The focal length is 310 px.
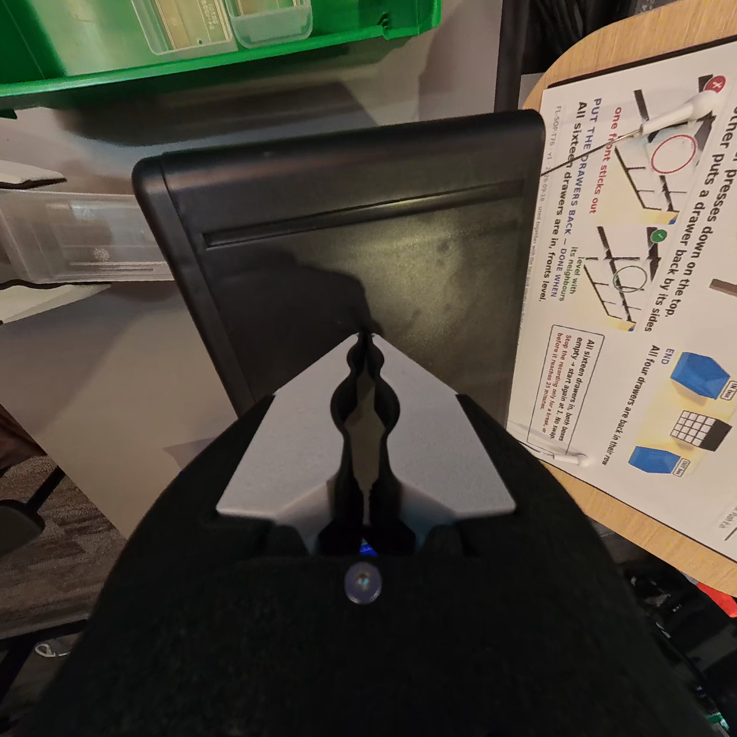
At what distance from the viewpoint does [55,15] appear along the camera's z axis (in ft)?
0.727

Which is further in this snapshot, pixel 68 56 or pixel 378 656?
pixel 68 56

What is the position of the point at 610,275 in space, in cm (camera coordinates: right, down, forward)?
(15.5, -5.9, 19.8)

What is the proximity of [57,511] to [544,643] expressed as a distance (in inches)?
71.93

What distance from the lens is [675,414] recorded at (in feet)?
0.670

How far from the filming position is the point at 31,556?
1.340 meters

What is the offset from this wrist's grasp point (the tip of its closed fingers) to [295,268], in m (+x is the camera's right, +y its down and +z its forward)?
(-0.030, -0.027, -0.021)

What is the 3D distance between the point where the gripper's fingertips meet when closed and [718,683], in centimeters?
305.6

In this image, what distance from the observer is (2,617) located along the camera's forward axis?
150.4cm

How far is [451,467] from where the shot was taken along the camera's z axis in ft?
0.239

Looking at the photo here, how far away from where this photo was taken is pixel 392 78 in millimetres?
271

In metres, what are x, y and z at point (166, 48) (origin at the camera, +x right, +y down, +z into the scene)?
(-0.154, -0.244, 0.236)

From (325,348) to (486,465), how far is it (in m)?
0.098

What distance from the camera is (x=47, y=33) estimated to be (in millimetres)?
225

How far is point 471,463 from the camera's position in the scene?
0.074 metres

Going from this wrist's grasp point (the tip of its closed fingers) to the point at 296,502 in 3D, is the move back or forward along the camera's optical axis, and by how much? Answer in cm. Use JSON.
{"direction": "back", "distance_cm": 8.7}

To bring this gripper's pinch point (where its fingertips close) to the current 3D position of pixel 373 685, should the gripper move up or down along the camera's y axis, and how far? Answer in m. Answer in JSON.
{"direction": "down", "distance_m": 0.056}

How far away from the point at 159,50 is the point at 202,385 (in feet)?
0.998

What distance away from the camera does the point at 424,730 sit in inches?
1.44

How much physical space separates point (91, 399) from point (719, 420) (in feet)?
1.884

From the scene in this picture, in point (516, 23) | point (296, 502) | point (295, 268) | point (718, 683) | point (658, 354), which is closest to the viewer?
point (296, 502)

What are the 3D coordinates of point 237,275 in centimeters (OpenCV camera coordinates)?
(-5.4, -3.9, 12.8)

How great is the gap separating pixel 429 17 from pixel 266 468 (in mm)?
266

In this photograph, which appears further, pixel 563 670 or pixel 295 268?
pixel 295 268

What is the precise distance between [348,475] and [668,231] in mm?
221

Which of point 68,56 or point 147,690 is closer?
point 147,690

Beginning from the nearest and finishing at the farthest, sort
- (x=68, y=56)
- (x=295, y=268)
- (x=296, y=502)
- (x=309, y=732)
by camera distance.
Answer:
(x=309, y=732), (x=296, y=502), (x=295, y=268), (x=68, y=56)
